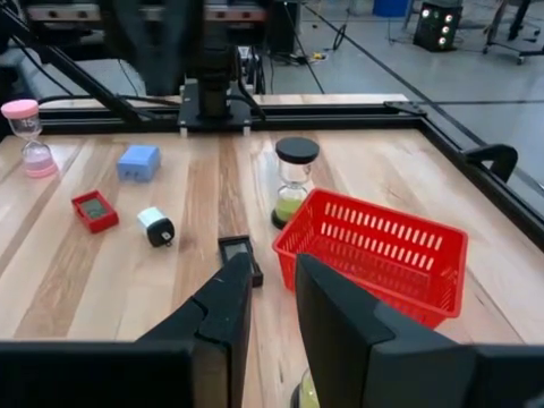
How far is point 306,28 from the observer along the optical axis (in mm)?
4837

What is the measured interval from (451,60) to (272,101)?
14.030 feet

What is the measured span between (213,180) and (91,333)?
0.264 m

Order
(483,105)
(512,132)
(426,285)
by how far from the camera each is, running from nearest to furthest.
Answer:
1. (426,285)
2. (512,132)
3. (483,105)

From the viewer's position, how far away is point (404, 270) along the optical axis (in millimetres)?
395

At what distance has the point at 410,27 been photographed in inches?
206.98

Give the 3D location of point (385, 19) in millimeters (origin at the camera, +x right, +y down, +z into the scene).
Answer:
(1632, -2666, 5479)

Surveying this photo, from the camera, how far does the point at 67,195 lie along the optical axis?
465 mm

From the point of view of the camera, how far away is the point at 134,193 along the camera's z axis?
0.479m

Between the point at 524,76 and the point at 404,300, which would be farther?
the point at 524,76

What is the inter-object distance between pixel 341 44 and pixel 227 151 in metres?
4.524

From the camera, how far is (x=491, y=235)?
45.3 centimetres

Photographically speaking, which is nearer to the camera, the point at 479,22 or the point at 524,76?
the point at 524,76

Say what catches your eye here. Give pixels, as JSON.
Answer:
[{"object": "small black rectangle", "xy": [240, 255]}]

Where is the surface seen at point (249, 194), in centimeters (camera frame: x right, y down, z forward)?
(-3.1, -1.3, 49.3)

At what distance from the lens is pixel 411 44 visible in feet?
15.536

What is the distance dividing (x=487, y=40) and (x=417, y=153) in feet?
16.125

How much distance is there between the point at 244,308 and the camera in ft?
0.260
